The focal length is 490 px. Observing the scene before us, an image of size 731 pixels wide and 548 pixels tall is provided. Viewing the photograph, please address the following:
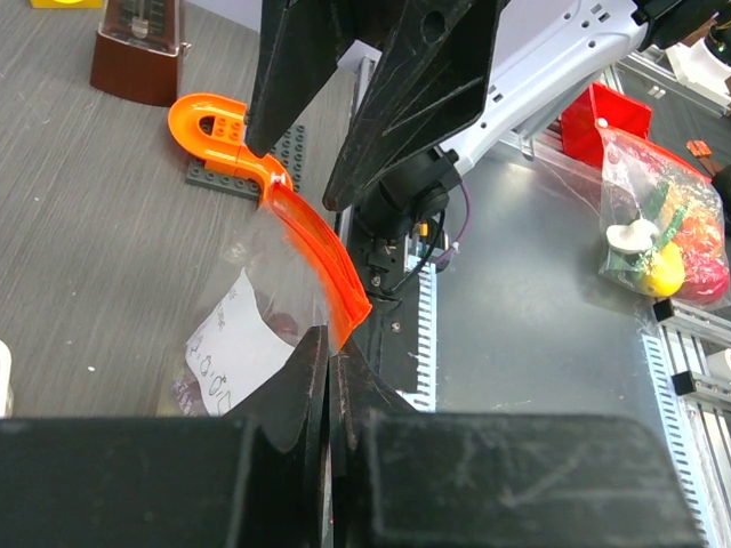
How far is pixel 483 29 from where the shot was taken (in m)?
0.181

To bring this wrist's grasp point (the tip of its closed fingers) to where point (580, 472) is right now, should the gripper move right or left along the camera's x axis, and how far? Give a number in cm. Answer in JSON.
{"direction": "right", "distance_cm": 2.7}

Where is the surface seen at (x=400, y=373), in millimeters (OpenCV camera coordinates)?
(35, 105, 520)

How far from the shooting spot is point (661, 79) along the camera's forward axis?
1204mm

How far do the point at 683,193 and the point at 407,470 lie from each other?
0.932 metres

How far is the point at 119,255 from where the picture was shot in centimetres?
44.9

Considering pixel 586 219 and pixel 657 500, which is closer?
pixel 657 500

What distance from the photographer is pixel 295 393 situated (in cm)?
9.1

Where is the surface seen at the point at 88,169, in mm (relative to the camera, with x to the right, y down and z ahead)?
(-278, -105, 476)

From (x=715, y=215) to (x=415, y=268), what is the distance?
0.571 metres

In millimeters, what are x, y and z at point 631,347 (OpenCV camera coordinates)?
(367, 102, 705)

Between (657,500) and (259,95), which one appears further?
(259,95)

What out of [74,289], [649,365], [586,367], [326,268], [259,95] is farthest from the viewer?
[649,365]

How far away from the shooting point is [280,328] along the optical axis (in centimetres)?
17.7

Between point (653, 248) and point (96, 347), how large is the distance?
0.726 meters

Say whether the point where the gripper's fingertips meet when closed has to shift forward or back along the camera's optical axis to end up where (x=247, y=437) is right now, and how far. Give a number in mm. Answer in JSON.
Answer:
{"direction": "back", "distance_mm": 113}

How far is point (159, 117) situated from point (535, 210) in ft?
1.774

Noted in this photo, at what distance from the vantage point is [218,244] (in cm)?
50.1

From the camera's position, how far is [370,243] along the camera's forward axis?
0.575 metres

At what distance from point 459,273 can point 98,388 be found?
423mm

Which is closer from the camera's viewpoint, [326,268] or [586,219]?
[326,268]

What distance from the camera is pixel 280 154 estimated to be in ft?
1.915

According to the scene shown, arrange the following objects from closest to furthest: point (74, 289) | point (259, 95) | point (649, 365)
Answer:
point (259, 95) < point (74, 289) < point (649, 365)

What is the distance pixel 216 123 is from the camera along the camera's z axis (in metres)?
0.541

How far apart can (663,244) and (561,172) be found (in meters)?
0.195

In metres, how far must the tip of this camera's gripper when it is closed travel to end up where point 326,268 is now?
0.024

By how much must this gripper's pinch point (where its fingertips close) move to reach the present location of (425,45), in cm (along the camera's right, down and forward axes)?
(3.3, -9.6, 2.0)
